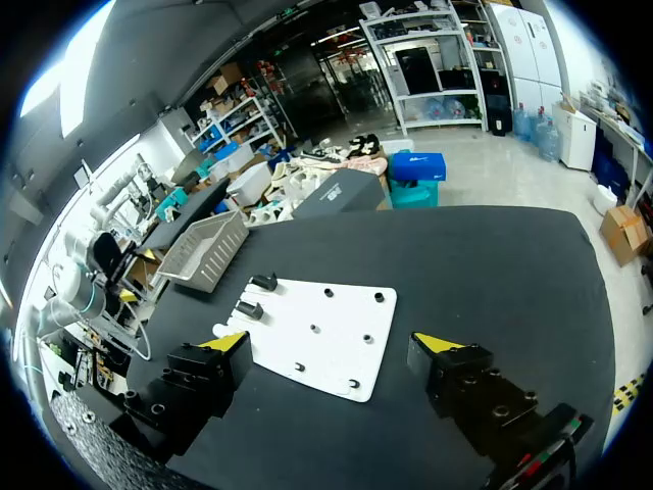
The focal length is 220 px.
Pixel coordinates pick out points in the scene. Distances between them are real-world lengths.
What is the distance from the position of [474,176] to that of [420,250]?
177.2 cm

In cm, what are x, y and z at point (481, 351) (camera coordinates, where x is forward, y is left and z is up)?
(6.8, -6.3, -4.0)

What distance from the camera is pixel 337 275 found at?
362 mm

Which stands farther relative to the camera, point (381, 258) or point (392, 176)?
point (392, 176)

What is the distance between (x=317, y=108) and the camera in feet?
11.848

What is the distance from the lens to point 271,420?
23.0cm

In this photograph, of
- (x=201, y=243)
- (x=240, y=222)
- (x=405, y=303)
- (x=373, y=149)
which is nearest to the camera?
(x=405, y=303)

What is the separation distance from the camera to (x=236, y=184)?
5.563 feet

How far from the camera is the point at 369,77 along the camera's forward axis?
277.1 centimetres

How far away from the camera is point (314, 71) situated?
9.629 ft

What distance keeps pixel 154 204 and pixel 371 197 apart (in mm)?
1534

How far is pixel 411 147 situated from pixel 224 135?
11.996ft

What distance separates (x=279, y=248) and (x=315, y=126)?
4.390 metres

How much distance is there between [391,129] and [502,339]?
3515 mm

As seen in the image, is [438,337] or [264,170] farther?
[264,170]

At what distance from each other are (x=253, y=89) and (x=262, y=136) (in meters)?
0.922

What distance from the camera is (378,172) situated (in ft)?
3.145

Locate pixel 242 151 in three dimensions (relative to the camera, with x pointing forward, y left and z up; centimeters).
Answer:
(237.1, 114.2, 135.2)

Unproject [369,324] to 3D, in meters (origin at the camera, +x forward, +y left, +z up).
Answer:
(0.270, -0.051, -0.089)

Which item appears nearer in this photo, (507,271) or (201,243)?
(507,271)

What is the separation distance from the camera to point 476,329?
21.0cm

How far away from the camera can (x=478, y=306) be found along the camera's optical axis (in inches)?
8.92

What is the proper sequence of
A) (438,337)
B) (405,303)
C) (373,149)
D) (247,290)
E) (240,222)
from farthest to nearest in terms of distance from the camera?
(373,149), (240,222), (247,290), (405,303), (438,337)
